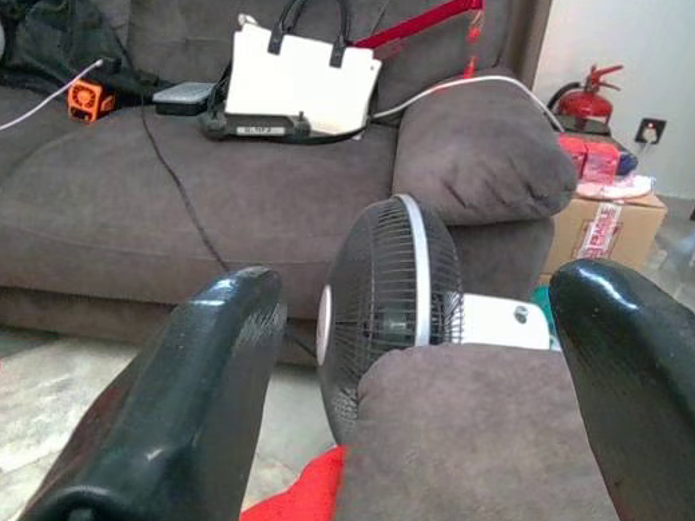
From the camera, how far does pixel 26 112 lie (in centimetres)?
106.8

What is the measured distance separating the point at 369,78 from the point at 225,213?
0.422m

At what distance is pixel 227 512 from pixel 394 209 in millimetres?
562

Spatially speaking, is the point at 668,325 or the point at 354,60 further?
the point at 354,60

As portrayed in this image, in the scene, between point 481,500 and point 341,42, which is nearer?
point 481,500

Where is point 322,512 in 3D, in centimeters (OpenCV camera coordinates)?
(-1.8, 19.2, 41.4)

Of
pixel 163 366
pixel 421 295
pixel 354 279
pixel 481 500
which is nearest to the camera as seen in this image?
pixel 163 366

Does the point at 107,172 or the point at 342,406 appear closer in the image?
the point at 342,406

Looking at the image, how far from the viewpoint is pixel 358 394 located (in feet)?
1.394

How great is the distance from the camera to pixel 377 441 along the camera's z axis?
364mm

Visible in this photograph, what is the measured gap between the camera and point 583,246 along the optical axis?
1022mm

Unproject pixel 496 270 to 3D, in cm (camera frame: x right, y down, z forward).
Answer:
(23.9, 1.6, 84.6)

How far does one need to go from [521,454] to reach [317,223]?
1.888 feet

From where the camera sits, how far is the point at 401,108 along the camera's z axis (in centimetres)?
115.5

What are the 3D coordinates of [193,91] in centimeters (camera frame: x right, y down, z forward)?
(-30.8, -33.8, 107.5)

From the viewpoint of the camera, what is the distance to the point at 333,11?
1134mm

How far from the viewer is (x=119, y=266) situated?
2.989 ft

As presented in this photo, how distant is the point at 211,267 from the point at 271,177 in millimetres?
180

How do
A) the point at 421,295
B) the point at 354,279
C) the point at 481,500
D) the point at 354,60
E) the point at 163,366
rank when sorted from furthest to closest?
1. the point at 354,60
2. the point at 354,279
3. the point at 421,295
4. the point at 481,500
5. the point at 163,366

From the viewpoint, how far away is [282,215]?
86.5 cm

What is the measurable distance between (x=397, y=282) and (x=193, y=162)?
523mm

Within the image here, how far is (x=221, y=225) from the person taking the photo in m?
0.869

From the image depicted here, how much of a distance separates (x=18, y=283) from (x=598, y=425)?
42.63 inches
